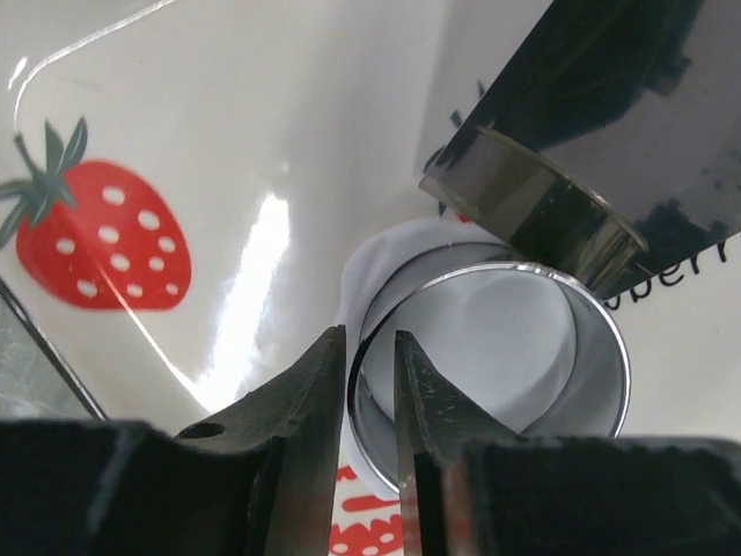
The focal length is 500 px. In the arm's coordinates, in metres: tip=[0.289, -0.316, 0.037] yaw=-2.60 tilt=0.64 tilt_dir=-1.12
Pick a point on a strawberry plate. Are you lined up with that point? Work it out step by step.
Strawberry plate: at (166, 150)
Spot straight below the gripper: (370, 339)
Gap right in the image ≈ -0.062 m
Gap up in the image ≈ 0.055 m
Image right, in the arm's axes = (cos(yaw), sin(yaw)) = (cos(-2.60), sin(-2.60)) = (-0.857, -0.516)
Image up, in the arm's axes = (-sin(yaw), cos(yaw)) = (0.516, -0.857)
Move = gap right · image right + gap up · image up = -0.062 · (-0.857, -0.516) + 0.055 · (0.516, -0.857) = (0.082, -0.015) m
New position = tip + move = (0.289, -0.316) + (0.082, -0.015) = (0.371, -0.331) m
Length of the move = √(0.082² + (-0.015)²) = 0.083 m
Lined up (within 0.02 m)? 0.083 ≥ 0.02, so no
